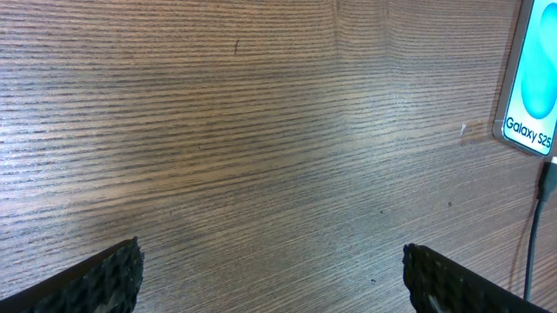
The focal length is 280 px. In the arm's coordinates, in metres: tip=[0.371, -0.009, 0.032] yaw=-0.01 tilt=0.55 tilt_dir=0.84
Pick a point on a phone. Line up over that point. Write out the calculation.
Phone: pixel (525, 124)
Spot straight below the gripper: (240, 220)
Gap right in the picture ≈ 0.230 m
Gap up in the picture ≈ 0.055 m
Picture right, in the arm's axes = (cos(yaw), sin(yaw)) = (cos(-0.01), sin(-0.01)) = (1.000, -0.010)
Picture up, in the arm's axes = (-sin(yaw), cos(yaw)) = (0.010, 1.000)
Move = gap right × picture right + gap up × picture up = 0.230 × (1.000, -0.010) + 0.055 × (0.010, 1.000) = (0.231, 0.053) m
Target = tip + move = (0.371, -0.009) + (0.231, 0.053) = (0.602, 0.044) m
Length of the move = √(0.231² + 0.053²) = 0.237 m
Lined up to begin with (within 0.02 m)? 0.237 ≥ 0.02, so no
